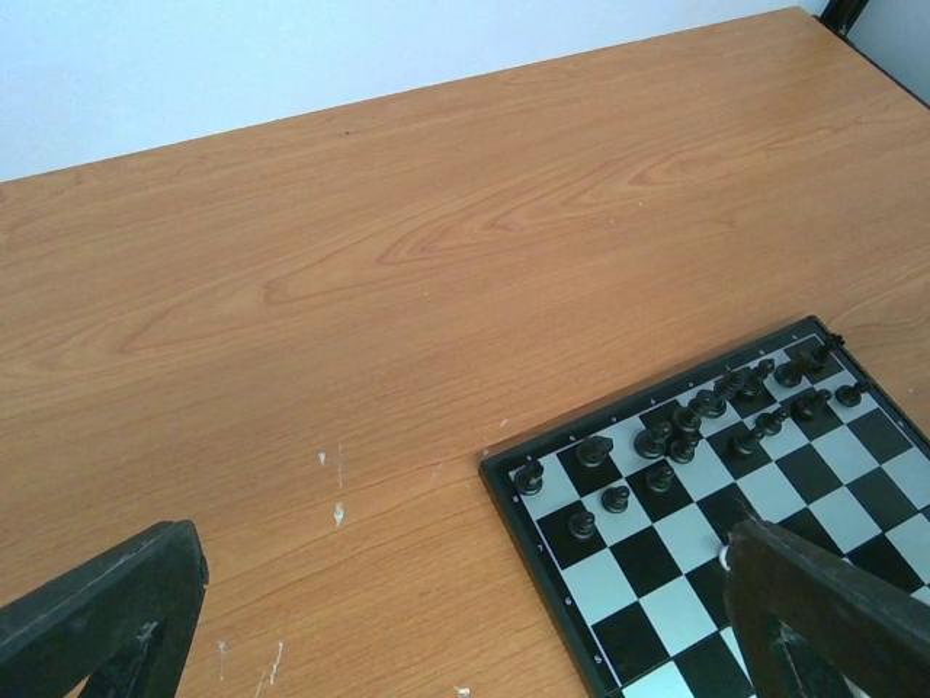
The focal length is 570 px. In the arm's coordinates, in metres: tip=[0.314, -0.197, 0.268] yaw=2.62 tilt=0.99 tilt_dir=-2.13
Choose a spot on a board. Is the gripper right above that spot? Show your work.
Board: at (631, 592)
Going straight down, the gripper lands at: (438, 660)
Error right in the picture ≈ 0.107 m
Error up in the picture ≈ 0.034 m
Picture right, in the arm's axes = (cos(yaw), sin(yaw)) = (cos(2.62), sin(2.62)) = (-0.867, 0.498)
Picture up, in the arm's axes = (-sin(yaw), cos(yaw)) = (-0.498, -0.867)
Move = error right × picture right + error up × picture up = 0.107 × (-0.867, 0.498) + 0.034 × (-0.498, -0.867) = (-0.110, 0.024) m
New position = tip + move = (0.314, -0.197) + (-0.110, 0.024) = (0.204, -0.173) m
Distance to move = √((-0.110)² + 0.024²) = 0.113 m
Lined up (within 0.02 m)? 0.113 ≥ 0.02, so no
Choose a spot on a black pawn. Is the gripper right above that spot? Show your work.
Black pawn: at (615, 498)
Going straight down, the gripper lands at: (438, 660)
Error right in the picture ≈ 0.101 m
Error up in the picture ≈ 0.083 m
Picture right, in the arm's axes = (cos(yaw), sin(yaw)) = (cos(2.62), sin(2.62)) = (-0.867, 0.498)
Picture up, in the arm's axes = (-sin(yaw), cos(yaw)) = (-0.498, -0.867)
Move = error right × picture right + error up × picture up = 0.101 × (-0.867, 0.498) + 0.083 × (-0.498, -0.867) = (-0.129, -0.022) m
New position = tip + move = (0.314, -0.197) + (-0.129, -0.022) = (0.185, -0.219) m
Distance to move = √((-0.129)² + (-0.022)²) = 0.131 m
Lined up (within 0.02 m)? 0.131 ≥ 0.02, so no
